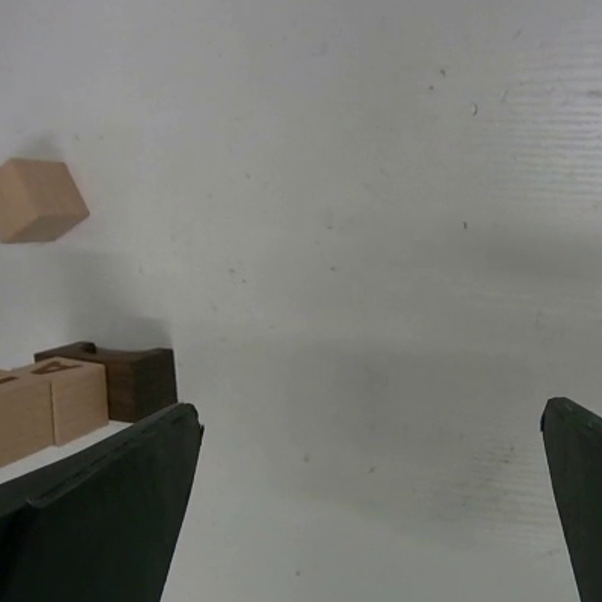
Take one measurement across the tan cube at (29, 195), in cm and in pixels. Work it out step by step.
True size ≈ 4.4 cm
Endpoints: (11, 159), (51, 240)
Size in the image = √((51 - 11)² + (240 - 159)²) = 90 px
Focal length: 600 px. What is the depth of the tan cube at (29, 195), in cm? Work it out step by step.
Depth = focal length × true size / size in the image = 600 × 4.4 / 90 = 29.3 cm
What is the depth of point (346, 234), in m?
0.253
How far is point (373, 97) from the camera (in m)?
0.237
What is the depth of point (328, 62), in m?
0.240
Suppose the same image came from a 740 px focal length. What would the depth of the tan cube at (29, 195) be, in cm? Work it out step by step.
Depth = focal length × true size / size in the image = 740 × 4.4 / 90 = 36.2 cm
